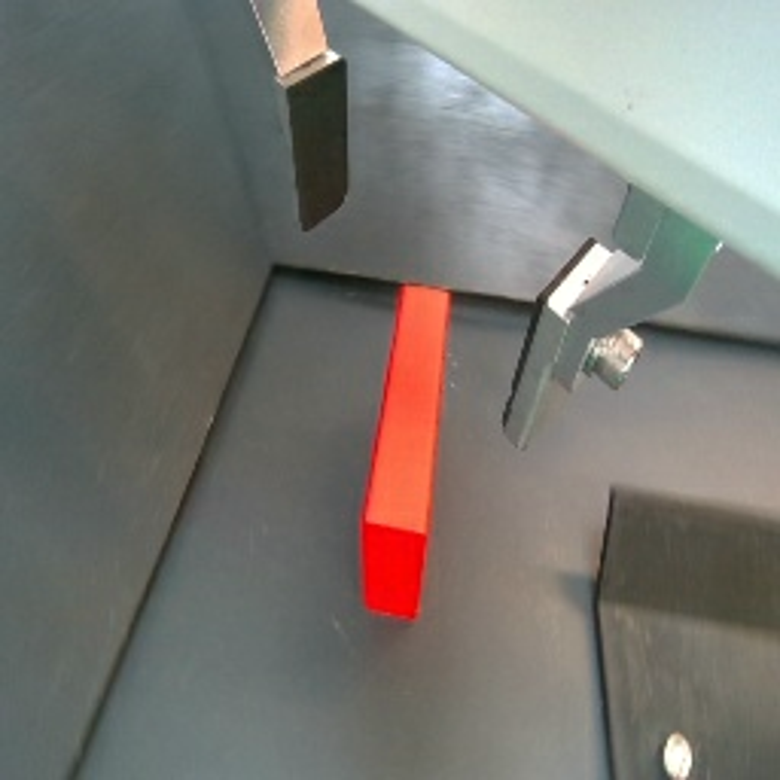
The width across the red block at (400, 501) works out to 0.023m.
